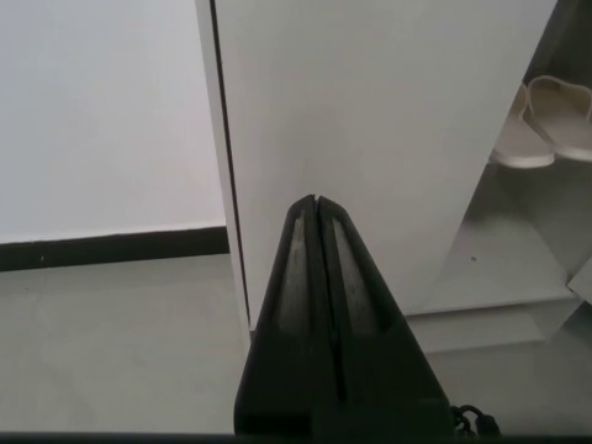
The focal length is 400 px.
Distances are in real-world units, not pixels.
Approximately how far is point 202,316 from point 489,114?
18.93 inches

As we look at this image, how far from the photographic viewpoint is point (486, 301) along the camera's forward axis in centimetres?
51.1

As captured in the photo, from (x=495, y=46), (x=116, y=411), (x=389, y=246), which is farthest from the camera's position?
(x=116, y=411)

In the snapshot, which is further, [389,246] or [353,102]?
[389,246]

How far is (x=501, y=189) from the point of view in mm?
653

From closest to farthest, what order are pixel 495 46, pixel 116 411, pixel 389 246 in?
1. pixel 495 46
2. pixel 389 246
3. pixel 116 411

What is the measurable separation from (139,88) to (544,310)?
62.8 cm

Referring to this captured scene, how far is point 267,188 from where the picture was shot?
0.318 meters

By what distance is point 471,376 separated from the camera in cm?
56.5

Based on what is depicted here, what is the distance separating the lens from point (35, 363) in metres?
0.560

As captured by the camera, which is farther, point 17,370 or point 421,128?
point 17,370

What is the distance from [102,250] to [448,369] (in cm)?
56.7

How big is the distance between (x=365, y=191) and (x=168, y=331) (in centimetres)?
40.7

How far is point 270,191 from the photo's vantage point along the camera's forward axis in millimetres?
320

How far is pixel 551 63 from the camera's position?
0.543m

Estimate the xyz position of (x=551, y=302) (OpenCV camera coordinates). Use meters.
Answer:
(0.354, 0.112, 0.567)

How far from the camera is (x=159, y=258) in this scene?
685 mm

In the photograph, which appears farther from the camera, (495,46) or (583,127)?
(583,127)

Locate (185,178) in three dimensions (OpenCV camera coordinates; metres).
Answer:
(-0.165, -0.065, 0.597)

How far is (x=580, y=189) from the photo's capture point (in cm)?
51.0

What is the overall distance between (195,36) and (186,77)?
51 millimetres

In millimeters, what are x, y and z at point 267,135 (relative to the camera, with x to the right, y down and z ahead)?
(-21, -61, 285)

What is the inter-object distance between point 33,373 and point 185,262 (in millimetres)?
267
